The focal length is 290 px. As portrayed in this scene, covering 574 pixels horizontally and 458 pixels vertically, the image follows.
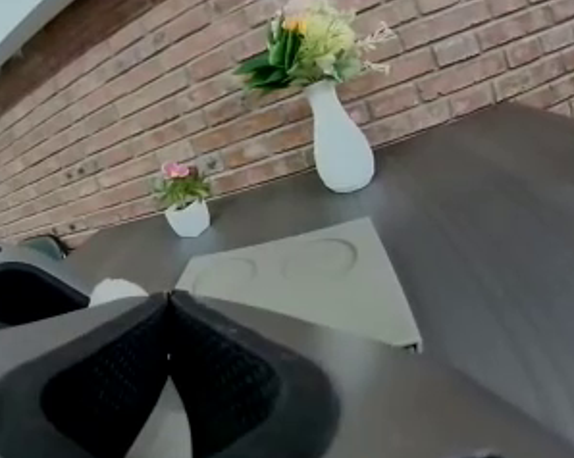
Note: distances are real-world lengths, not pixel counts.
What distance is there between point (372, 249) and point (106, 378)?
28.5 cm

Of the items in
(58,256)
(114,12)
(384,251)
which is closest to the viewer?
(384,251)

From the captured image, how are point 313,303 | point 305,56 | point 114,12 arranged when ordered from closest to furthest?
point 313,303 < point 305,56 < point 114,12

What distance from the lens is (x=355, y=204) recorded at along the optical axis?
514mm

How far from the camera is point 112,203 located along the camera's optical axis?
79.6 centimetres

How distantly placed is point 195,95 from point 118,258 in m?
0.442

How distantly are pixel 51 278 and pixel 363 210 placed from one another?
43.7 centimetres

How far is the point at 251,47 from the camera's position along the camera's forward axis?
58.1 cm

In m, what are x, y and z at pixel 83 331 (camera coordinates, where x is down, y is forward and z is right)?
(0.033, 0.069, -0.053)

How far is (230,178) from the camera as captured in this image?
29.15 inches

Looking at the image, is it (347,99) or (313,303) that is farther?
(347,99)

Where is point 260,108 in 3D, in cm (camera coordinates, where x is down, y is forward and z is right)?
(-27.9, 65.3, -4.9)

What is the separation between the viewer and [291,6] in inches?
15.72

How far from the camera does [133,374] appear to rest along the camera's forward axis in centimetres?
8.2

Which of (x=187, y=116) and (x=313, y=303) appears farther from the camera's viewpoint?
(x=187, y=116)

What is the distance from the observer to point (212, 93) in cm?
63.3

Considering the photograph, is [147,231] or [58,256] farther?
[58,256]

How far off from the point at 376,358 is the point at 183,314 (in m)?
0.062

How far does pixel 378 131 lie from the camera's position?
0.677 m

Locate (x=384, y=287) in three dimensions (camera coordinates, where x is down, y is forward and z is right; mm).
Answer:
(51, 271, 84)

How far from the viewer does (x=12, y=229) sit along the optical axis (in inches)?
35.58

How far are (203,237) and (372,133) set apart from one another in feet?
1.469

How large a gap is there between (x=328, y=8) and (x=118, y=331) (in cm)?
51.3
